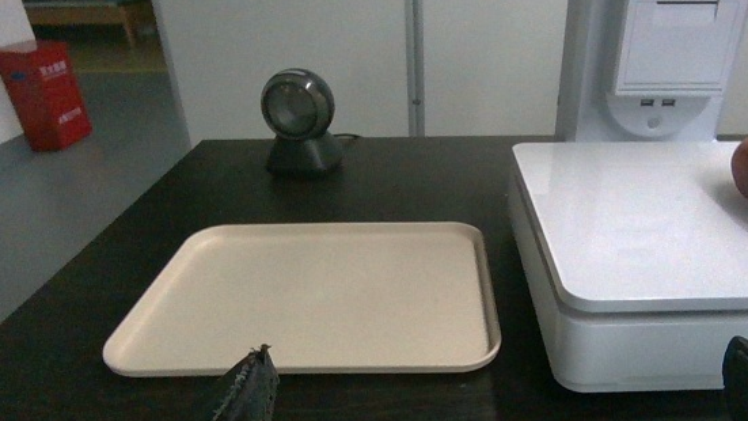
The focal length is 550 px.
**Question:** Lateral offset, tool tip to the beige tray at (342,298)?
(A) left: 9.9 centimeters
(B) right: 9.9 centimeters
**Answer:** (A)

**Question:** How much farther forward along the approach axis is the beige tray at (342,298) than the fingertips?
(A) 61.7 centimeters
(B) 119.6 centimeters
(C) 31.8 centimeters
**Answer:** (C)

